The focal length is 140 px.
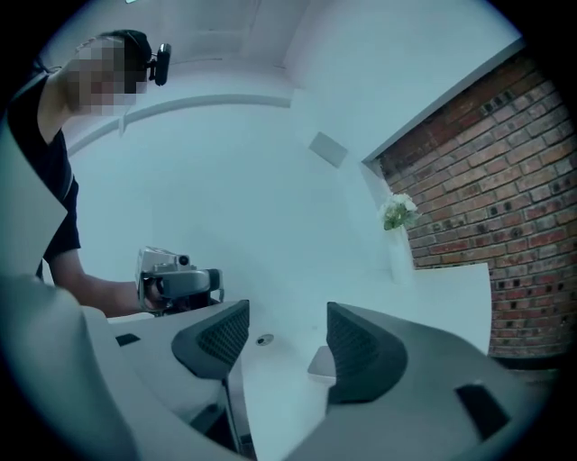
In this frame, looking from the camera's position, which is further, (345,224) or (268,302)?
(345,224)

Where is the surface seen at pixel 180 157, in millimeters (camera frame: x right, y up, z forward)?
(-515, 357, 500)

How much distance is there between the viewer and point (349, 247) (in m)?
0.707

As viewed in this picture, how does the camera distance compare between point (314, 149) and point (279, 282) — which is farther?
point (314, 149)

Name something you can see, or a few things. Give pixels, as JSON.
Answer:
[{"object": "mat", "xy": [322, 362]}]

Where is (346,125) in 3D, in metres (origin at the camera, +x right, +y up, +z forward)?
(0.346, 0.635, 0.654)

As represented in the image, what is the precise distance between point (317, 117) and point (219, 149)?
2.125 feet

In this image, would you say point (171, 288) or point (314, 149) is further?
point (314, 149)

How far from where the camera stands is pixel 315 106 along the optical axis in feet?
2.344

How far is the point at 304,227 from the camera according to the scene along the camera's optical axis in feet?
2.102

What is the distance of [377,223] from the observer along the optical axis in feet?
2.095

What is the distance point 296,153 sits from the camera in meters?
0.722

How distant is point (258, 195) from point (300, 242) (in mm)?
288

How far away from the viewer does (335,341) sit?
85 mm

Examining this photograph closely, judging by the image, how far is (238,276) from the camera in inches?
19.63

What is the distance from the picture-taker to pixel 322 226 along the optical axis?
2.217ft

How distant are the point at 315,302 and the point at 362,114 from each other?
3.308 ft

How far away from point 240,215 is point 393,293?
67.8 cm
